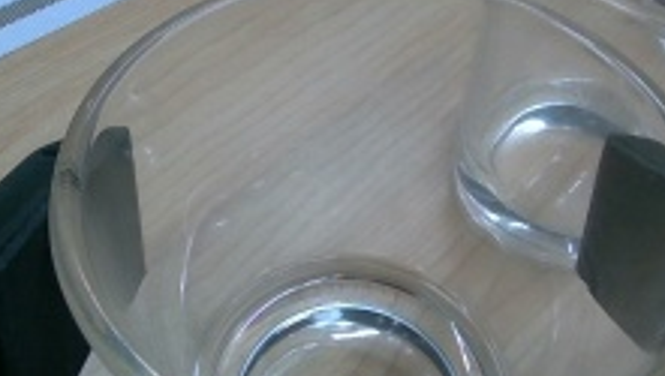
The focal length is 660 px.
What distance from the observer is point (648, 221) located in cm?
8.7

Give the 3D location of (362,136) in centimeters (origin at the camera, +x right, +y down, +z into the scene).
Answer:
(0.6, -1.0, 12.9)

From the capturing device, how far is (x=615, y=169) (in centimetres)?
9.4

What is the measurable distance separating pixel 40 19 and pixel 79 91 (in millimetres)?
43

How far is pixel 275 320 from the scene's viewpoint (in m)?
0.148

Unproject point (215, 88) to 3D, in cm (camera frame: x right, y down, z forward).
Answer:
(-1.9, -1.6, 10.4)

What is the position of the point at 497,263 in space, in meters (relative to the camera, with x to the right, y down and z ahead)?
(0.033, 0.015, 0.134)

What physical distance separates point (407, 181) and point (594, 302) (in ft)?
0.158

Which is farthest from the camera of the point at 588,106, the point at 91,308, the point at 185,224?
the point at 185,224

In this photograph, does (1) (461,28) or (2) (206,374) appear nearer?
(1) (461,28)

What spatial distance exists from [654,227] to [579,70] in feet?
0.082

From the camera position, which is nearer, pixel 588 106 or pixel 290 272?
pixel 588 106

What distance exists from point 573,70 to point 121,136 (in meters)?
0.066

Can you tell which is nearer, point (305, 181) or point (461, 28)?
point (461, 28)

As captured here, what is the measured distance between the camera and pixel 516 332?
0.428 ft

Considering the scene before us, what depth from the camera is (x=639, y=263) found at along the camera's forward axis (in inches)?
3.49

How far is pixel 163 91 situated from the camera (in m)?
0.095

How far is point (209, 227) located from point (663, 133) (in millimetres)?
79

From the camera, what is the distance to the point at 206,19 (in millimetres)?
94

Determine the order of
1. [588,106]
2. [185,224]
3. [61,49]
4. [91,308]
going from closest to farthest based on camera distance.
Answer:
[91,308]
[588,106]
[185,224]
[61,49]

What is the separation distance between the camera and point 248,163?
12.4 cm

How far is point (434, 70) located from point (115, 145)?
0.058 metres

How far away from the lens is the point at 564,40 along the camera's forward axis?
0.315 feet
